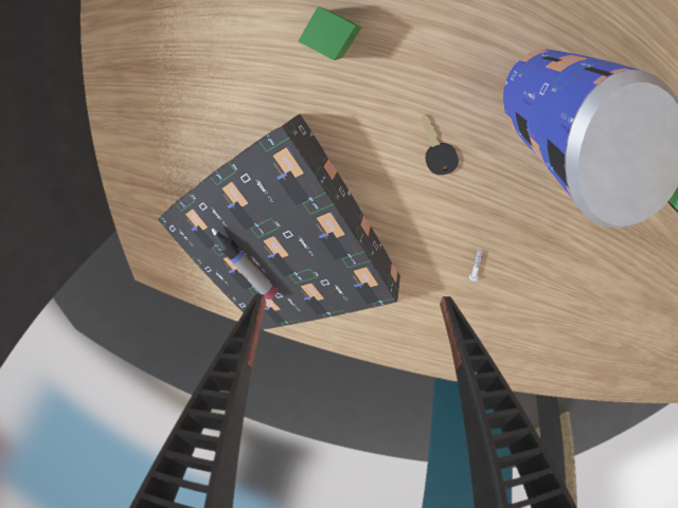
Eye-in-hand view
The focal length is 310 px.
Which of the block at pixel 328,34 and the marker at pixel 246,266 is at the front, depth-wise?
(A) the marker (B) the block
(B)
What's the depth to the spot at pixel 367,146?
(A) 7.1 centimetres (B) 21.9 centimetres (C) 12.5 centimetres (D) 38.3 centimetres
(B)
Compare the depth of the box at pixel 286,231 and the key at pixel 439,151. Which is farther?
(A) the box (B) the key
(A)
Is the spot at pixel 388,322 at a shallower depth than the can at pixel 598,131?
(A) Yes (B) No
(B)
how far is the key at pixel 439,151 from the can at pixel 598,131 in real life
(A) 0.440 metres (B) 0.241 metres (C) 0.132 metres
(C)
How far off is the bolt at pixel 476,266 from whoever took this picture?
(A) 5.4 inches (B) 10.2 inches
(B)
